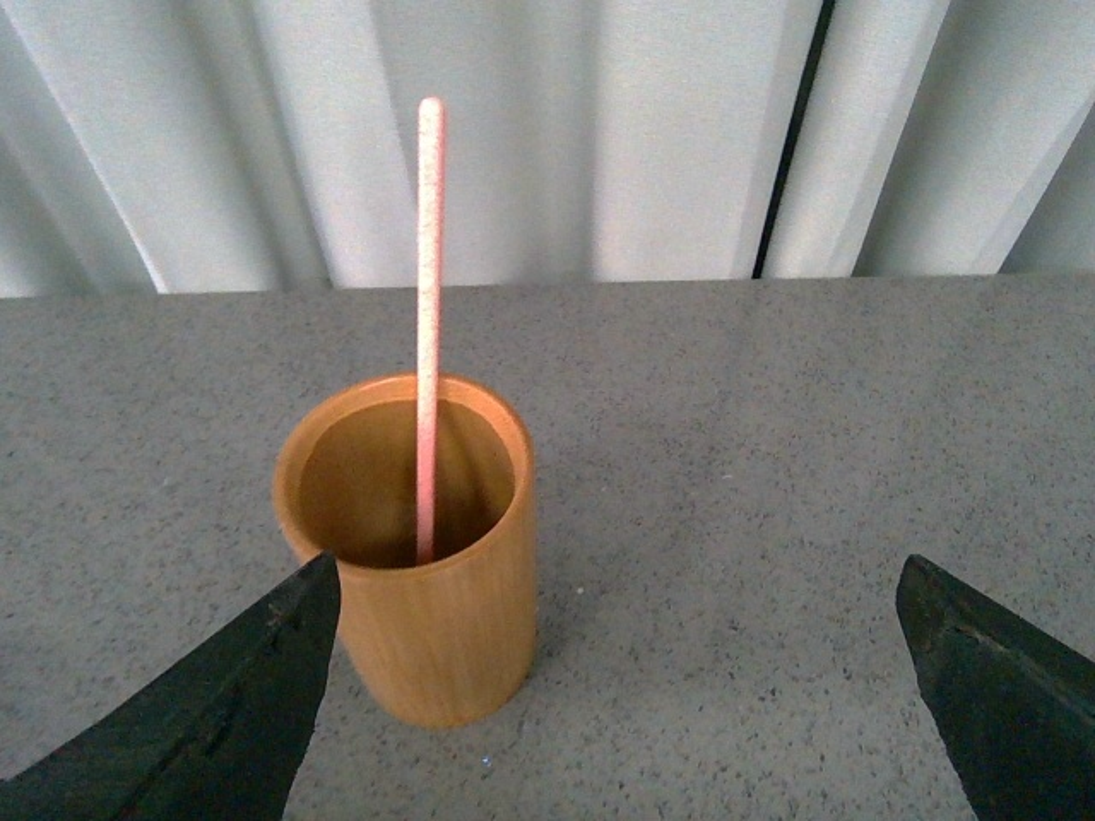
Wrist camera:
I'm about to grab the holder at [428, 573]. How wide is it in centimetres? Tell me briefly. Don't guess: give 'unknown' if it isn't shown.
The true width of the holder at [428, 573] is 7.3 centimetres.
